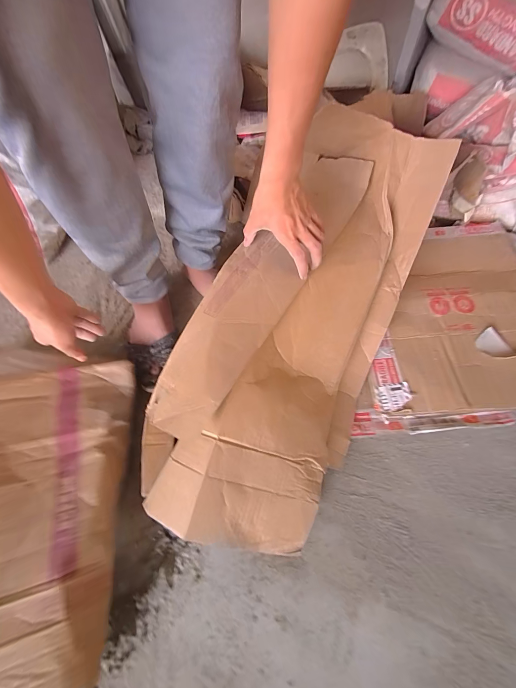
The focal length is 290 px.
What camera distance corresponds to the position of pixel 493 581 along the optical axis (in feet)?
1.27

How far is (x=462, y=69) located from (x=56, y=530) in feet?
4.00

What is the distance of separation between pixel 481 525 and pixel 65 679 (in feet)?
1.88

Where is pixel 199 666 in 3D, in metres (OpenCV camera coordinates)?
(-0.072, 0.395, 0.351)

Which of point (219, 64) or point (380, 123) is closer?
point (219, 64)

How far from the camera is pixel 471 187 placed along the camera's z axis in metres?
0.63

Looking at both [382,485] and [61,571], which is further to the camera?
[382,485]

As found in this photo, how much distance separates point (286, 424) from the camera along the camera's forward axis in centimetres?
41.3

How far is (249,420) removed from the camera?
1.292ft

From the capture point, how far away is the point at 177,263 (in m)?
0.76

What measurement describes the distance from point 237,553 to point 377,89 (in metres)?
1.10

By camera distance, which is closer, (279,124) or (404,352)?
(279,124)

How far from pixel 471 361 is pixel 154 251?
0.60m

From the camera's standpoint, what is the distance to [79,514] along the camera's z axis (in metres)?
0.41

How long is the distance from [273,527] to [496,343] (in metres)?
0.50

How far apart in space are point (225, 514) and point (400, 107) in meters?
0.99

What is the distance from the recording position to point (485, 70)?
678 mm

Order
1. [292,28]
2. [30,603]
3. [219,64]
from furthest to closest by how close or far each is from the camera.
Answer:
1. [30,603]
2. [219,64]
3. [292,28]

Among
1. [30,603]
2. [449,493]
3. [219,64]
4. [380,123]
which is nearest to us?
[219,64]

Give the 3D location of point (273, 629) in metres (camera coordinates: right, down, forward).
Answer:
(0.019, 0.367, 0.368)

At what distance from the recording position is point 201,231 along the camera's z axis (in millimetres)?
539

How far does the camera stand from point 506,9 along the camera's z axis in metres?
0.59

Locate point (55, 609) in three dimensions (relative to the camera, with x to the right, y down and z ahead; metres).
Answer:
(-0.248, 0.325, 0.351)
